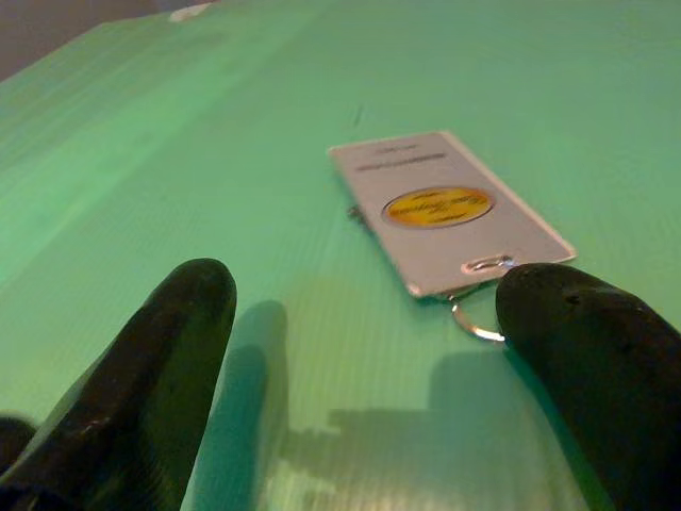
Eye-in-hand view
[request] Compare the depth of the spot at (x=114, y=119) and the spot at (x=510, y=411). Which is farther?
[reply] The spot at (x=114, y=119).
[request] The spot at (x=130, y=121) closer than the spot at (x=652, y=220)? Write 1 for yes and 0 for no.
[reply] 0
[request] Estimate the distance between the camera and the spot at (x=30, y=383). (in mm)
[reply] ~119 millimeters.
